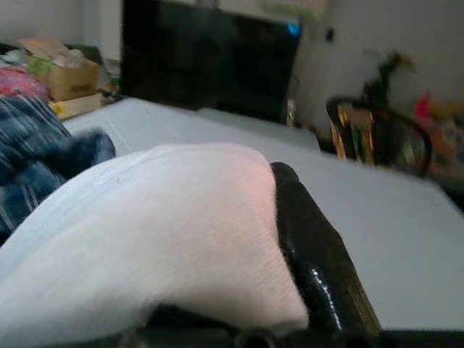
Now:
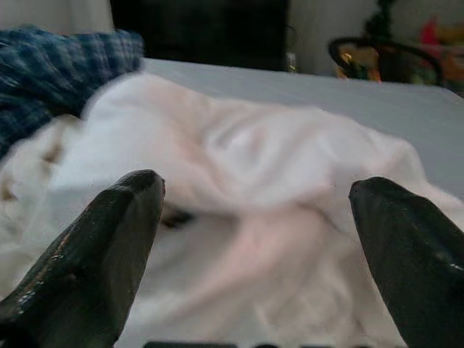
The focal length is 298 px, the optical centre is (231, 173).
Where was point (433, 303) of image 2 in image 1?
on the gripper
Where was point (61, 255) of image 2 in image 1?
on the gripper
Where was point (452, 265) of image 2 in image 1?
on the gripper
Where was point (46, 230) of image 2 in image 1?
out of view
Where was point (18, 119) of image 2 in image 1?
out of view
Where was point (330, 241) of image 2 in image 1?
out of view
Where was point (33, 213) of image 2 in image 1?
out of view
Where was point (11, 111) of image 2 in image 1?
out of view
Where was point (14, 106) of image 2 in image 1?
out of view
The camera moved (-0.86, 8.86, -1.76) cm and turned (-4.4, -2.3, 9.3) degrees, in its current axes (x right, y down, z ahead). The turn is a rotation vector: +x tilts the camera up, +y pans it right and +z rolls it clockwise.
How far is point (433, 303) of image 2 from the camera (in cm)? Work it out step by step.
In image 1: it moves with the camera, so can't triangulate
Depth ≈ 6.4 cm
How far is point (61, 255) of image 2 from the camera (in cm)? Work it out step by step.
In image 1: it moves with the camera, so can't triangulate
Depth ≈ 6.1 cm
